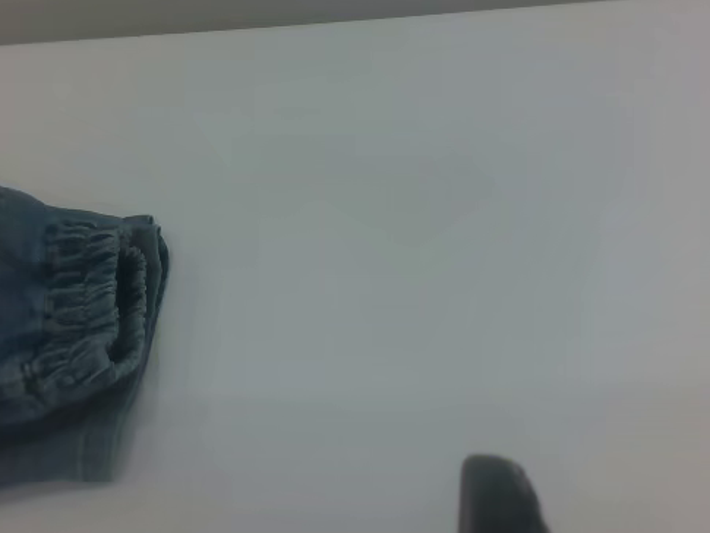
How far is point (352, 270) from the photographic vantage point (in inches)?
22.64

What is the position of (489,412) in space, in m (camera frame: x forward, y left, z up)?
(0.498, -0.075, -0.081)

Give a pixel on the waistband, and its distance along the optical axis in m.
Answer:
(90,308), 0.513 m

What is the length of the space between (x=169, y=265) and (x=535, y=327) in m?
0.24

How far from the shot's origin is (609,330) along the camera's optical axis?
0.53m

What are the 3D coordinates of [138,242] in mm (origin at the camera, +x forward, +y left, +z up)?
(574, 141, 16)

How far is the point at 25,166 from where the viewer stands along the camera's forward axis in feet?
2.18

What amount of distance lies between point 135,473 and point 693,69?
489 mm

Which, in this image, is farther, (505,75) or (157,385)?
(505,75)

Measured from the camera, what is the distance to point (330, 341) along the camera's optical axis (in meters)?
0.54

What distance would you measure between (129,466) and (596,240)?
0.32 metres

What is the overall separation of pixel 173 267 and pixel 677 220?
326 mm

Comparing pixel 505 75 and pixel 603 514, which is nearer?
pixel 603 514

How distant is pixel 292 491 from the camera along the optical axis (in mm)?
473

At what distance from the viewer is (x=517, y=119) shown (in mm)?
656

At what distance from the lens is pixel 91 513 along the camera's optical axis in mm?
475

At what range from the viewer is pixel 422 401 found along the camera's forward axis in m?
0.51
